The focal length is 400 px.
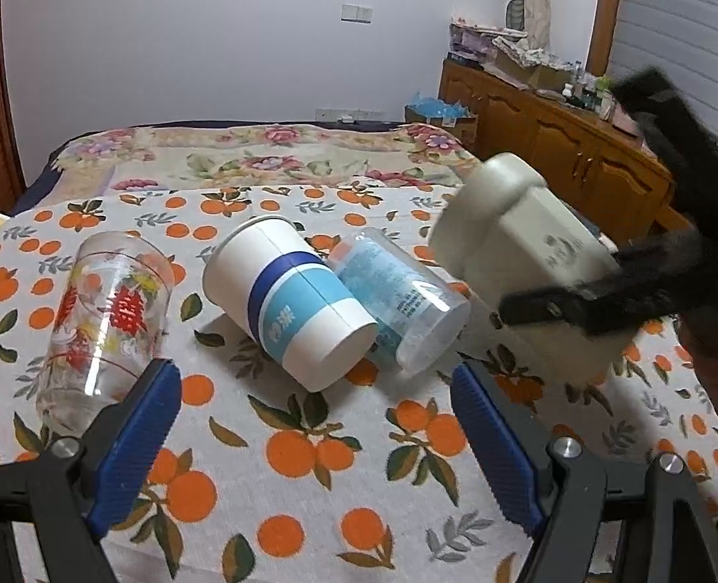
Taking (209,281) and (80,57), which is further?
(80,57)

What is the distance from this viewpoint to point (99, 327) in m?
0.15

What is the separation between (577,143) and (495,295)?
1.53 meters

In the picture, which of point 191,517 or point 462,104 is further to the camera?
point 462,104

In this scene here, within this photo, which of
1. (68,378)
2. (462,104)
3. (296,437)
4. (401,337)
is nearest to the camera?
(68,378)

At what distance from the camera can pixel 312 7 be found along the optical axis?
1655mm

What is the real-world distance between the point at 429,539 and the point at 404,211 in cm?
30.8

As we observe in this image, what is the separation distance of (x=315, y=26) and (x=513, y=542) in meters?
2.17

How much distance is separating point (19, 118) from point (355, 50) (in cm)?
188.7

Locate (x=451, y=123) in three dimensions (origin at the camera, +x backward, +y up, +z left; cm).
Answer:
(-184.4, 82.4, -47.9)

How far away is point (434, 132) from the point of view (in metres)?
1.39

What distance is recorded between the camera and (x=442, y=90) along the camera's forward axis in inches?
84.80

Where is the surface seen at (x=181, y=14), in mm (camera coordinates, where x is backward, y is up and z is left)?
(-1450, 1321, 826)

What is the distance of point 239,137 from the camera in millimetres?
1184

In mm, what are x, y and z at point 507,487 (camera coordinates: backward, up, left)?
(-81, -46, -35)

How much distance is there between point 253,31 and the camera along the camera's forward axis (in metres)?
1.64

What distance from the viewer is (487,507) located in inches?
7.02

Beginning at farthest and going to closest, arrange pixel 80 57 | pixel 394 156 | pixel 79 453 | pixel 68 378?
1. pixel 80 57
2. pixel 394 156
3. pixel 68 378
4. pixel 79 453

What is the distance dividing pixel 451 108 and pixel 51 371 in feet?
6.85

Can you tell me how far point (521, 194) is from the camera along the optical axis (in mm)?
219

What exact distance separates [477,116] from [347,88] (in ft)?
2.39

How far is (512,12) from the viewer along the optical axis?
188.8 cm

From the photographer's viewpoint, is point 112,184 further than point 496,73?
No
